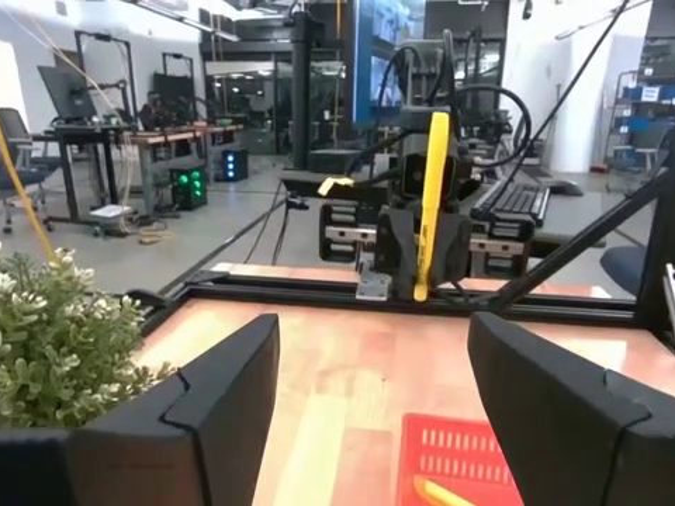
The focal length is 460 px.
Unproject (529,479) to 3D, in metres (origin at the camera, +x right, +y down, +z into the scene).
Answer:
(0.035, 0.041, 0.081)

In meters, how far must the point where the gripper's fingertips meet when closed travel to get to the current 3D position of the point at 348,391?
0.44

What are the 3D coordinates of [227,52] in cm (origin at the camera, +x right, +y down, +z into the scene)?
(-131.1, -237.9, 539.4)

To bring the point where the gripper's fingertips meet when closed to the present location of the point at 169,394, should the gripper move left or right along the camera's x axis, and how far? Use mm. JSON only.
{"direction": "left", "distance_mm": 35}

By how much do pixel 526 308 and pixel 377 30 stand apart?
2.580 ft

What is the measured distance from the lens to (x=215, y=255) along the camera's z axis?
3.46 m

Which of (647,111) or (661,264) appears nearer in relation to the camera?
(661,264)

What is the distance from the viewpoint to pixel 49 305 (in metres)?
0.28

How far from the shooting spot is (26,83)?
188.10 inches

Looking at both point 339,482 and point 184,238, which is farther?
point 184,238

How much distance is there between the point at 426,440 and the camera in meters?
0.39

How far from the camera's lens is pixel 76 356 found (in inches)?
10.85

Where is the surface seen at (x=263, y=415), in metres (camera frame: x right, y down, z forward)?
(-0.015, 0.032, 0.089)

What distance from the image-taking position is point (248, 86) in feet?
17.88

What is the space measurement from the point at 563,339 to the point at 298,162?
2.670 ft

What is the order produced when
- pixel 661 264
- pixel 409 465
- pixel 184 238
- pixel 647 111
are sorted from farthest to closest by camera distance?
pixel 647 111, pixel 184 238, pixel 661 264, pixel 409 465

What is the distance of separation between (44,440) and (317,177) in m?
1.16

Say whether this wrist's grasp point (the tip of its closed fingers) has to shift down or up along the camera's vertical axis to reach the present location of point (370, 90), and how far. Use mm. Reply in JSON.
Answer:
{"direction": "up", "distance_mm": 424}

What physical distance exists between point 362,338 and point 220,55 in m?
5.52

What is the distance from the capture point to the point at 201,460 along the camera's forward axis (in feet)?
0.20

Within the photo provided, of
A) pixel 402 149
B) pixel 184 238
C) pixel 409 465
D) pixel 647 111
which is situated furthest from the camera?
pixel 647 111

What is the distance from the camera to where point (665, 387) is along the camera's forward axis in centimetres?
54.1

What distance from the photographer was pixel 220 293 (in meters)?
0.77

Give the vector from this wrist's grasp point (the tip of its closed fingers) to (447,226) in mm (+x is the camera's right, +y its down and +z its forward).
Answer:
(79, -41, 258)

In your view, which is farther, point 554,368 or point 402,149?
point 402,149

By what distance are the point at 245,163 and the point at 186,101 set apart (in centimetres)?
95.8

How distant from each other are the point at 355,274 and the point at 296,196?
1.519 feet
